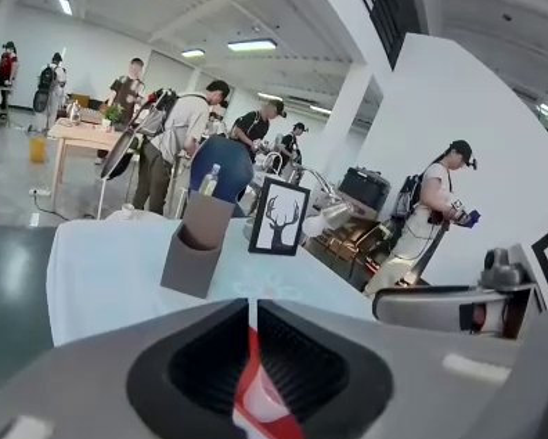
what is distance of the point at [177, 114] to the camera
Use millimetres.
About 1276 millimetres.
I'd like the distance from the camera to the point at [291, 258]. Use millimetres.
Depth: 592 millimetres.
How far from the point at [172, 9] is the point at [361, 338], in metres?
Around 4.345 metres.
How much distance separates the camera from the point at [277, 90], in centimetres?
The point at [277, 90] sits about 420.6 centimetres away.
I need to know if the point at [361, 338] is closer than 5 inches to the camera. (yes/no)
Yes.
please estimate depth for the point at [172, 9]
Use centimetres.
215.4 centimetres, roughly.
